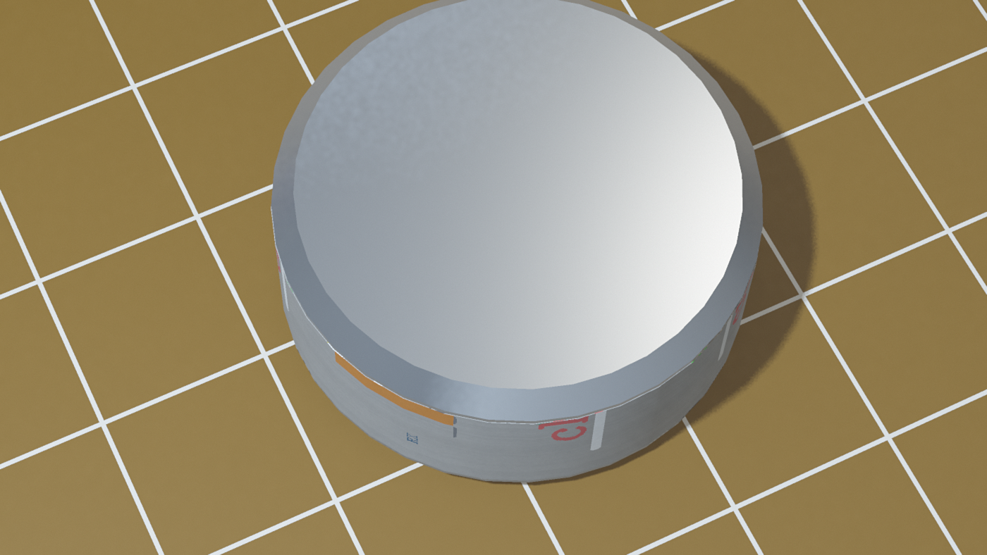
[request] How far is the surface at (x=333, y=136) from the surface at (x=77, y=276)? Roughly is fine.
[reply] ~0.06 m
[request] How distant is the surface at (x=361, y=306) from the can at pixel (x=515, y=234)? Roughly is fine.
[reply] ~0.03 m
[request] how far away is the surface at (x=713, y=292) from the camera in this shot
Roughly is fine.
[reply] ~0.40 m
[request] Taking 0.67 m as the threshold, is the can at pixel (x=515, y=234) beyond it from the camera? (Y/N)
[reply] N
